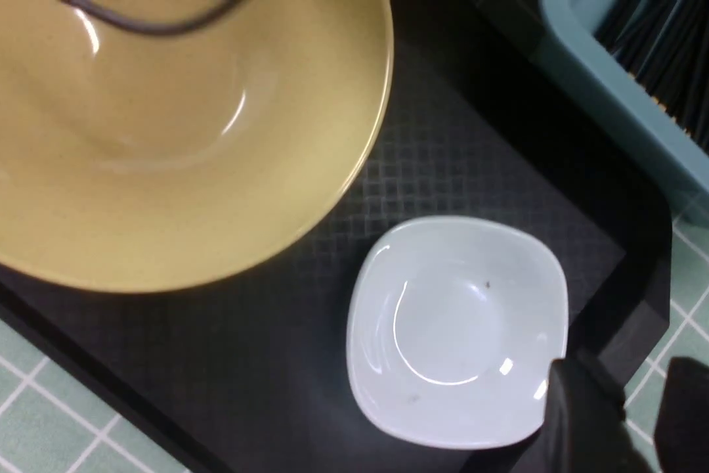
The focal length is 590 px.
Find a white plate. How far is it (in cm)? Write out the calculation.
Position in the image: (455, 328)
Edges: (441, 447), (472, 217)
Apparent size = sqrt((472 - 441)**2 + (447 - 217)**2) = 232 px
Actual size ~ 12.9 cm
Depth = focal length * actual size / apparent size = 590 * 12.9 / 232 = 32.8 cm
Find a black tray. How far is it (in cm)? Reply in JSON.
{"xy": [173, 368], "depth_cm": 33.2}
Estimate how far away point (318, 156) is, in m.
0.29
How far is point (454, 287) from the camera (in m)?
0.36
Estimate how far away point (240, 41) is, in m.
0.33
